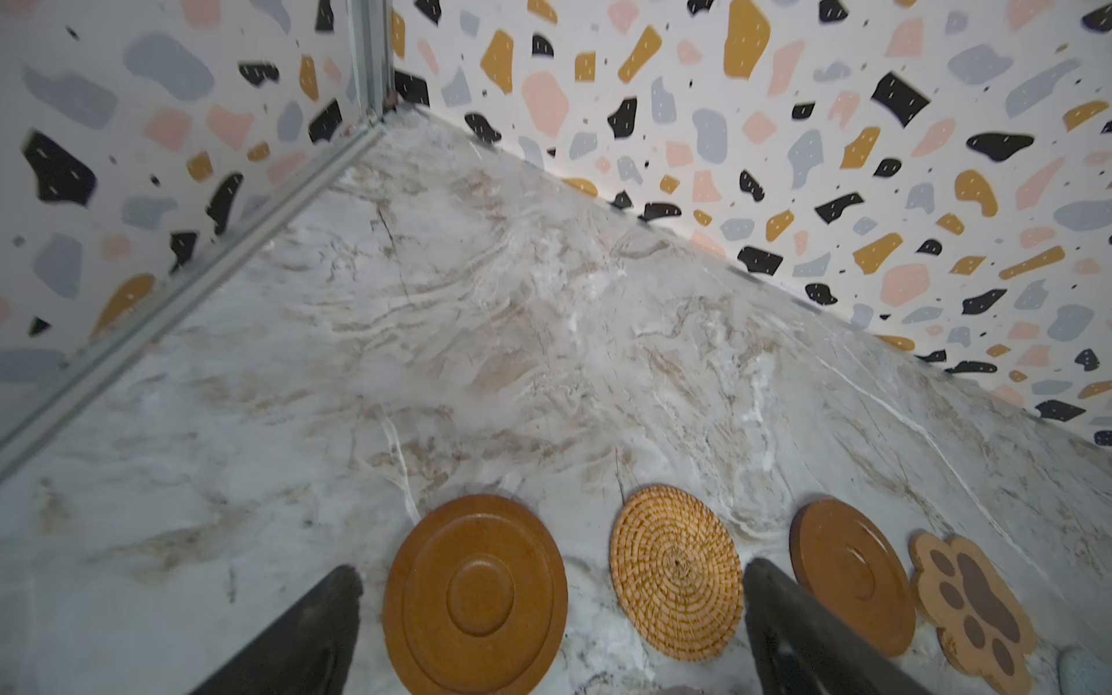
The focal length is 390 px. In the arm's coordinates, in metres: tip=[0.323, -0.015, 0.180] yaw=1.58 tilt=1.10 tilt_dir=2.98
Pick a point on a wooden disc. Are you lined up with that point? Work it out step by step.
Wooden disc: pixel (476, 585)
Going straight down, the gripper lands at: (460, 621)
Offset right in the image ≈ 0.008 m
Offset up in the image ≈ 0.018 m
Image right, in the arm's axes = (cos(yaw), sin(yaw)) = (cos(1.58), sin(1.58)) = (-0.009, 1.000)
Image up, in the arm's axes = (-sin(yaw), cos(yaw)) = (-1.000, -0.009)
Move = offset right × image right + offset up × image up = 0.008 × (-0.009, 1.000) + 0.018 × (-1.000, -0.009) = (-0.018, 0.008) m
Target = tip + move = (0.323, -0.015) + (-0.018, 0.008) = (0.305, -0.007) m
Length of the move = √((-0.018)² + 0.008²) = 0.01970 m
Lined up (within 0.02 m)? 0.01970 < 0.02, so yes
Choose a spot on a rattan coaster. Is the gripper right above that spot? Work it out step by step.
Rattan coaster: pixel (673, 556)
Going straight down, the gripper lands at: (460, 621)
Offset right in the image ≈ 0.148 m
Offset up in the image ≈ 0.039 m
Image right, in the arm's axes = (cos(yaw), sin(yaw)) = (cos(1.58), sin(1.58)) = (-0.009, 1.000)
Image up, in the arm's axes = (-sin(yaw), cos(yaw)) = (-1.000, -0.009)
Move = offset right × image right + offset up × image up = 0.148 × (-0.009, 1.000) + 0.039 × (-1.000, -0.009) = (-0.040, 0.148) m
Target = tip + move = (0.323, -0.015) + (-0.040, 0.148) = (0.283, 0.133) m
Length of the move = √((-0.040)² + 0.148²) = 0.153 m
Lined up (within 0.02 m)? 0.153 ≥ 0.02, so no
